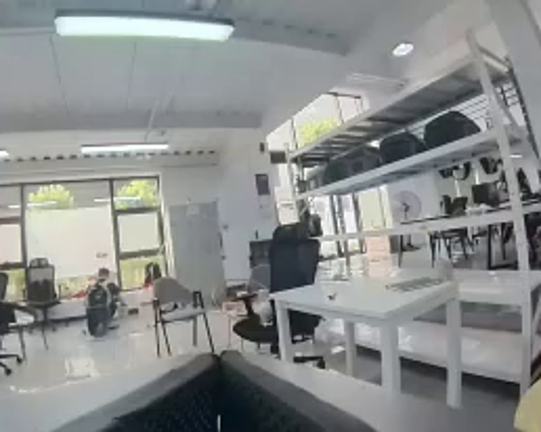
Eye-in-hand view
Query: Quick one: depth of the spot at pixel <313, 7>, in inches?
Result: 105.4 in from the camera.
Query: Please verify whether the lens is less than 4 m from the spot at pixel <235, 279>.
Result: No
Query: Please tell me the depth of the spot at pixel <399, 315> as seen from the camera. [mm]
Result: Its depth is about 1302 mm.
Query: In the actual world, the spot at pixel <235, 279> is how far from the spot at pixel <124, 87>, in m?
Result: I get 4.520 m.
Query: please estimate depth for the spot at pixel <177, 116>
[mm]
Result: Looks like 4494 mm.
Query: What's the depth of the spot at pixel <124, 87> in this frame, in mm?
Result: Looks like 3425 mm.
